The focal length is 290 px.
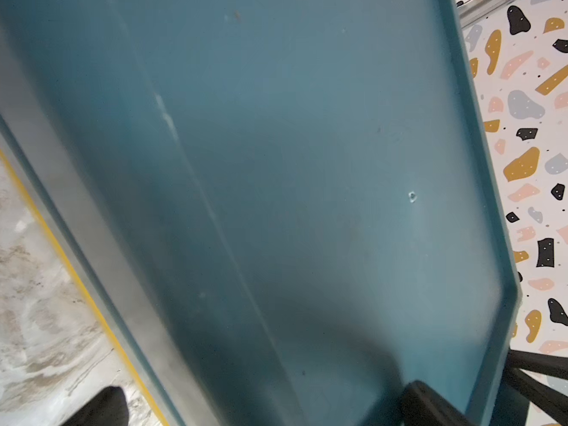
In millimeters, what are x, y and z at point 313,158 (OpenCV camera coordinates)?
(7, -13, 76)

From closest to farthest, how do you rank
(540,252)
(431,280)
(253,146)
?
(253,146), (431,280), (540,252)

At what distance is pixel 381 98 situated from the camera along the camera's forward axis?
4.07 inches

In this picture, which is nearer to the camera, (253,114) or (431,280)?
(253,114)

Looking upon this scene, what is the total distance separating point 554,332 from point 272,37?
75.0cm

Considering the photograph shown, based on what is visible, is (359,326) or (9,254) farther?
(9,254)

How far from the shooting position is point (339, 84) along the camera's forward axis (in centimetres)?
8.7

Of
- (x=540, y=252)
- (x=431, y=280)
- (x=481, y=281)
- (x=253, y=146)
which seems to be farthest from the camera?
(x=540, y=252)

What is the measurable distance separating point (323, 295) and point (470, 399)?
0.109 metres

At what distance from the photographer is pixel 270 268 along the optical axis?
0.061 metres

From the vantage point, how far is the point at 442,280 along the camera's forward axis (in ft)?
0.404

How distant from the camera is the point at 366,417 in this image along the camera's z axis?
0.078 metres

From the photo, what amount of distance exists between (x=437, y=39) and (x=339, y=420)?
0.150 metres

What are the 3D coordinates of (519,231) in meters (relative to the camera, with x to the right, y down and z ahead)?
(0.449, 0.035, 0.582)

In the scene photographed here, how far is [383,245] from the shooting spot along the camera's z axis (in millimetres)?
94

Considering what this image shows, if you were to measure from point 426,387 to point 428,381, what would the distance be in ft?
0.069

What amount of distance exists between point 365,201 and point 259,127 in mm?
42

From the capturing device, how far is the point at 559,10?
51.6 centimetres

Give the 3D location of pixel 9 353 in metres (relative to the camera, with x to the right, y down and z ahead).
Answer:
(-0.189, 0.090, 0.177)

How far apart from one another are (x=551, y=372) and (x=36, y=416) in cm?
33.1

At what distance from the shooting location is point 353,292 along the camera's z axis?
0.264 ft

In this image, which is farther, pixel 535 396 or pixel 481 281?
pixel 535 396

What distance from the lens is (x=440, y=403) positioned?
0.080 m
